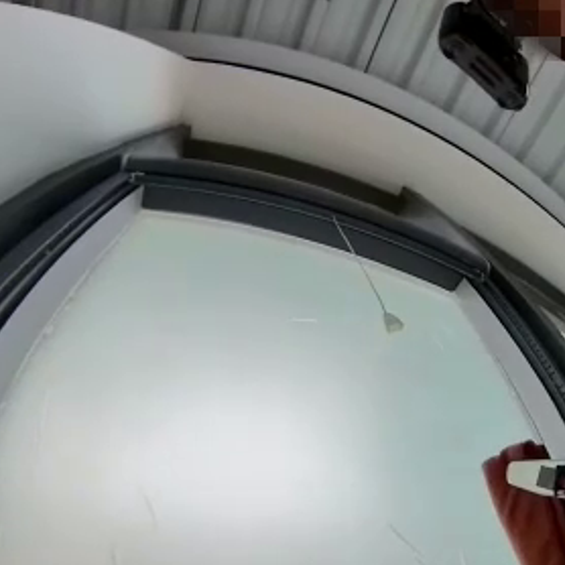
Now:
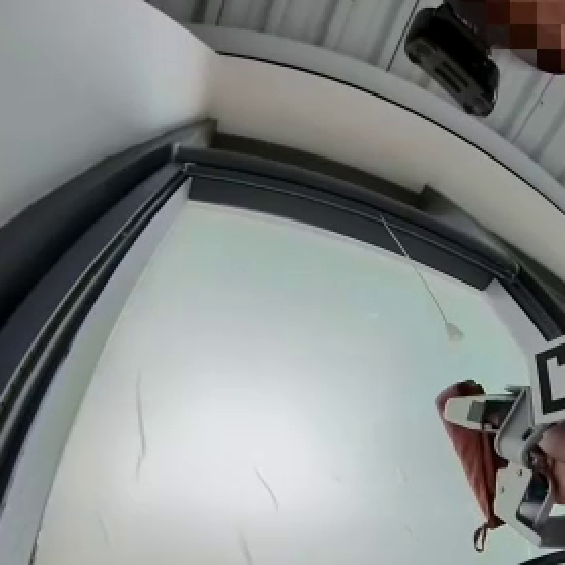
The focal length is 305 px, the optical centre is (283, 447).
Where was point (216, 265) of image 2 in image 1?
[156, 272]
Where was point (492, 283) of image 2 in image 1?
[462, 283]
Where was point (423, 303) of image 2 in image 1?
[378, 305]
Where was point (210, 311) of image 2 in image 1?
[138, 320]
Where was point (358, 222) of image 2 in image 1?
[315, 224]
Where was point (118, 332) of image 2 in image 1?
[46, 344]
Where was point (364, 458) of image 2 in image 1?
[274, 467]
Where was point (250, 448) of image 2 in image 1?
[150, 457]
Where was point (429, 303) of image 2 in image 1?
[385, 305]
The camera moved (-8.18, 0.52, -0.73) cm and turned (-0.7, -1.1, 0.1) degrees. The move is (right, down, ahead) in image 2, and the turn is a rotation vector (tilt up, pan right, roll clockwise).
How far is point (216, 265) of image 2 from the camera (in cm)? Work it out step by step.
In image 1: (156, 272)
Lens distortion: too large to triangulate
Depth ≈ 40.5 cm
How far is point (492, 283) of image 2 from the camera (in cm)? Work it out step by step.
In image 1: (462, 283)
Lens distortion: too large to triangulate
Depth ≈ 66.4 cm
